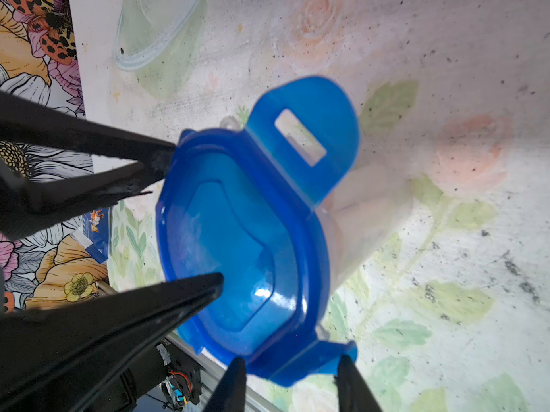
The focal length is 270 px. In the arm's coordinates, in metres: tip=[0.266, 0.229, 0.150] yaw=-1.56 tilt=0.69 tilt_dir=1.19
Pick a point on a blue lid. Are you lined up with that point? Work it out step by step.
Blue lid: pixel (244, 191)
Where the gripper would land if lowered vertically: (294, 362)
Offset right in the picture ≈ -0.021 m
Offset up in the picture ≈ 0.057 m
Picture right, in the arm's axes = (cos(yaw), sin(yaw)) = (cos(-1.56), sin(-1.56)) = (0.011, -1.000)
Picture up, in the arm's axes = (-sin(yaw), cos(yaw)) = (1.000, 0.011)
Move = offset right × picture right + offset up × picture up = -0.021 × (0.011, -1.000) + 0.057 × (1.000, 0.011) = (0.057, 0.022) m
Target = tip + move = (0.266, 0.229) + (0.057, 0.022) = (0.323, 0.251) m
Distance to move = √(0.057² + 0.022²) = 0.061 m
Lined up (within 0.02 m)? 0.061 ≥ 0.02, so no
